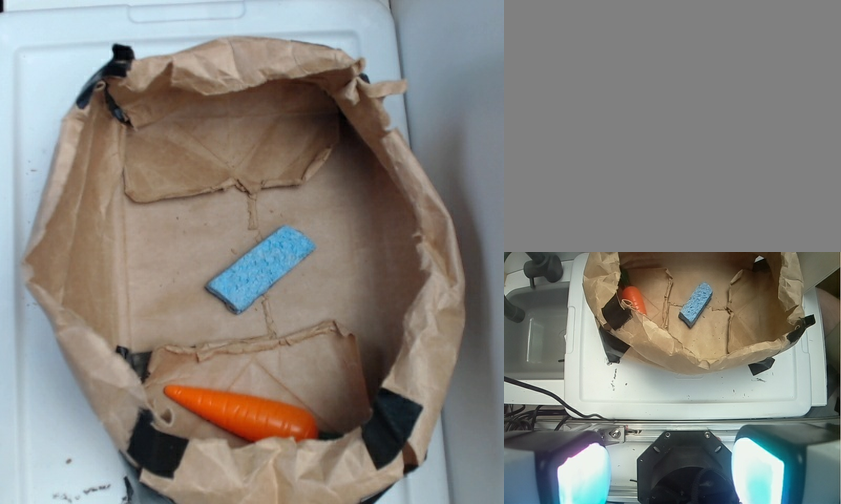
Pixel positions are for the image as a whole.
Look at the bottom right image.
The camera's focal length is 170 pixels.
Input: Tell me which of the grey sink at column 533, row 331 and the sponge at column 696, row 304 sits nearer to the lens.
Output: I'd say the sponge.
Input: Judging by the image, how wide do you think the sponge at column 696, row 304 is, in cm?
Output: Looks like 2.7 centimetres.
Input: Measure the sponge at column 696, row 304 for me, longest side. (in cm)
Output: I'd guess 6.9 centimetres.
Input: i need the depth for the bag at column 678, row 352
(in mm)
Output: Close to 154 millimetres.
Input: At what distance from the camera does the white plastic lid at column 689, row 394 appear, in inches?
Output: Maybe 10.8 inches.
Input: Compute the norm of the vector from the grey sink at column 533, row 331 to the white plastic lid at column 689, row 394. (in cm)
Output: About 36.3 centimetres, straight-line.
